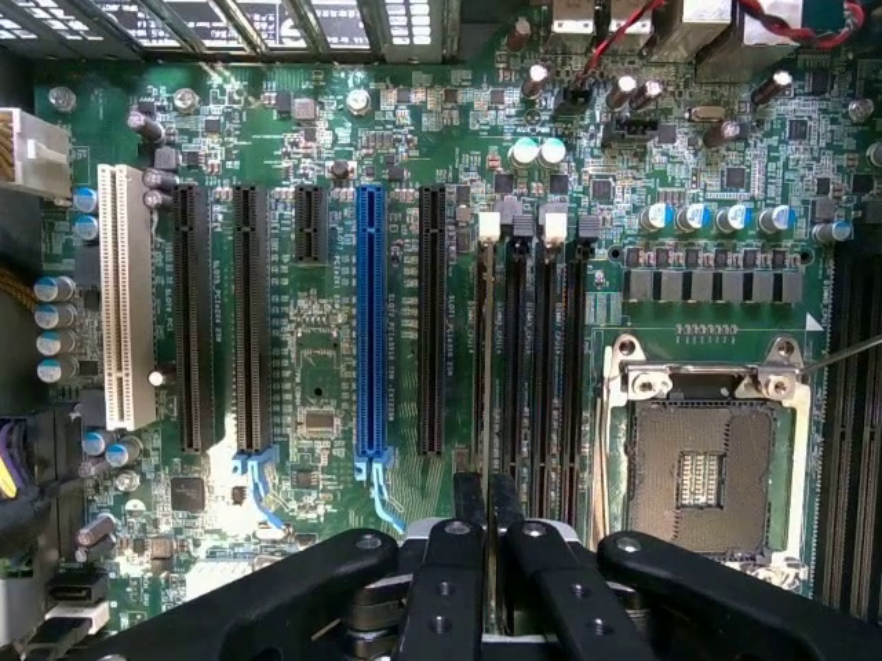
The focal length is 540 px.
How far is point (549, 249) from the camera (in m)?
0.180
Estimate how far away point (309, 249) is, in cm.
17.8
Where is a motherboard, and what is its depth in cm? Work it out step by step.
Position in the image: (368, 282)
Endpoints: (53, 342), (830, 302)
Apparent span = sqrt((830 - 53)**2 + (342 - 302)**2) = 778 px
Real span ~ 26.5 cm
Depth = focal length * real span / apparent span = 540 * 26.5 / 778 = 18.4 cm
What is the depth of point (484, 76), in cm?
18.1
